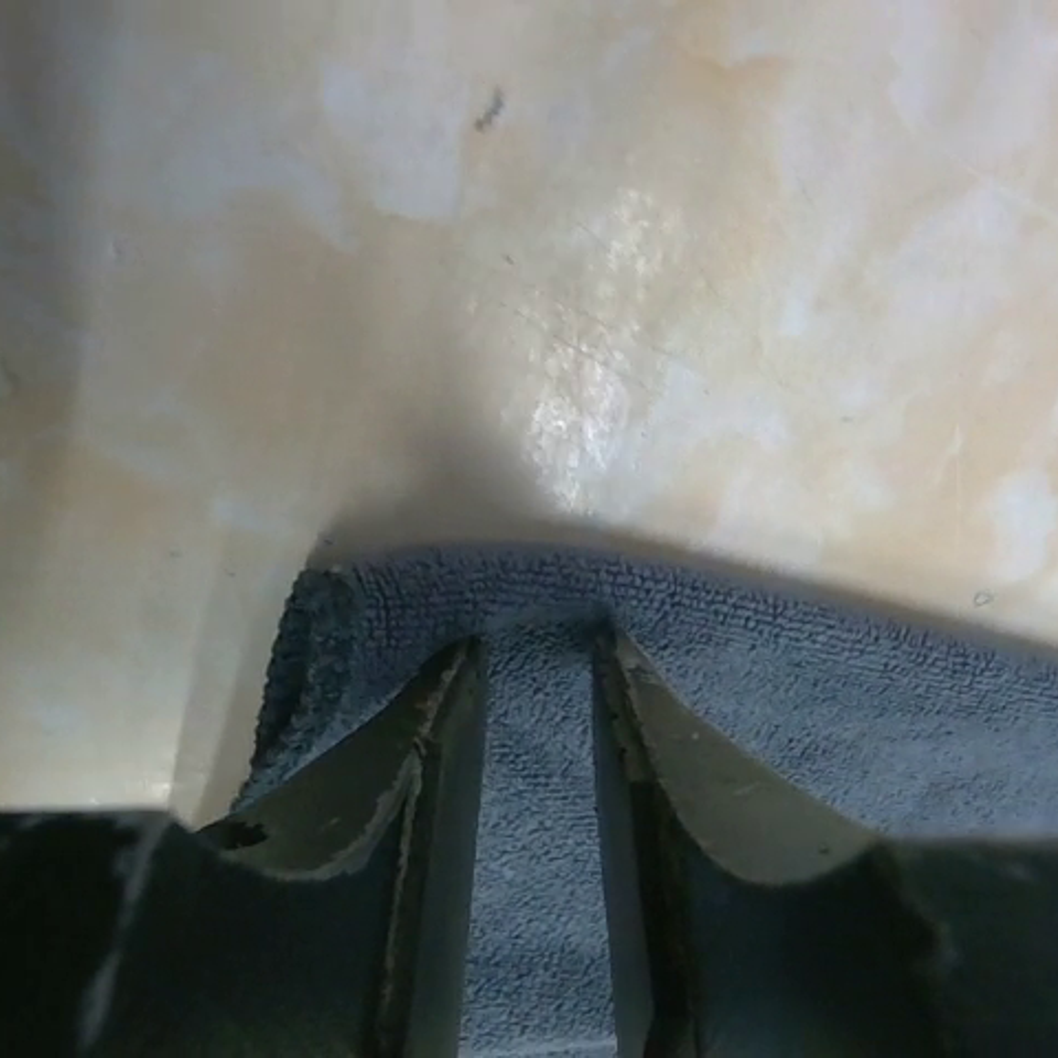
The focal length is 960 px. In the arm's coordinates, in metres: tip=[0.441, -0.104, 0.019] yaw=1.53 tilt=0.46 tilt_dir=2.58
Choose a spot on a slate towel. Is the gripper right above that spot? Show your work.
Slate towel: at (948, 737)
Where the gripper would land: (530, 643)
Gap right in the image ≈ 0.090 m
Gap up in the image ≈ -0.041 m
Image right, in the arm's axes = (cos(yaw), sin(yaw)) = (cos(1.53), sin(1.53)) = (0.041, 0.999)
Image up, in the arm's axes = (-sin(yaw), cos(yaw)) = (-0.999, 0.041)
Move = gap right × image right + gap up × image up = 0.090 × (0.041, 0.999) + (-0.041) × (-0.999, 0.041) = (0.045, 0.088) m
Target = tip + move = (0.441, -0.104) + (0.045, 0.088) = (0.486, -0.016) m
Length of the move = √(0.045² + 0.088²) = 0.099 m
Lined up (within 0.02 m)? 0.099 ≥ 0.02, so no
